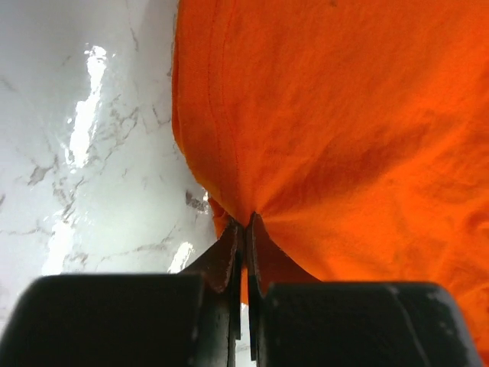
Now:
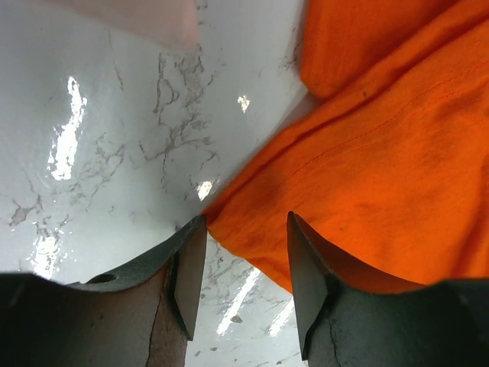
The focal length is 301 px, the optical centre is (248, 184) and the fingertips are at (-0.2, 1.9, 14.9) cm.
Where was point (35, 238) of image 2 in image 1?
[52, 198]
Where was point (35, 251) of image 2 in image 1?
[52, 212]
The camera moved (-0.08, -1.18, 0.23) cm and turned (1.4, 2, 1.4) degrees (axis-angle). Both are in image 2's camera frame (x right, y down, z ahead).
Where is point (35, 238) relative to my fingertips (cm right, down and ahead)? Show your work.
Match in image 1: (52, 198)
Lens distortion: small
With the camera's turn undone = (52, 198) rotated by (-1.4, -2, -1.4) degrees = (37, 211)
Disparity in y = 211 - 238 = -27 px
Pixels from centre = 211 - 184 = 27 px
Depth = (focal length * move down - pixels from centre * move ahead) / disparity = (301 * (-1.18) - 27 * 0.23) / (-27) = (-355.18 - 6.21) / (-27) = -361.39 / (-27) = 13.4 cm
Right of the camera ~ -9.7 cm
Down from the camera ~ 2.4 cm
From the fingertips = (right, down, depth) - fingertips = (-9.7, 2.4, 13.4) - (-0.2, 1.9, 14.9) = (-9.5, 0.5, -1.5) cm
Between the fingers? no
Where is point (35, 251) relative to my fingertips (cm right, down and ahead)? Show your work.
Match in image 1: (52, 212)
Lens distortion: small
With the camera's turn undone = (52, 212) rotated by (-1.4, -2, -1.4) degrees = (37, 225)
Disparity in y = 225 - 251 = -26 px
Pixels from centre = 225 - 184 = 41 px
Depth = (focal length * move down - pixels from centre * move ahead) / disparity = (301 * (-1.18) - 41 * 0.23) / (-26) = (-355.18 - 9.43) / (-26) = -364.61 / (-26) = 14.0 cm
Right of the camera ~ -10.1 cm
Down from the camera ~ 3.2 cm
From the fingertips = (right, down, depth) - fingertips = (-10.1, 3.2, 14.0) - (-0.2, 1.9, 14.9) = (-9.9, 1.3, -0.9) cm
Between the fingers? no
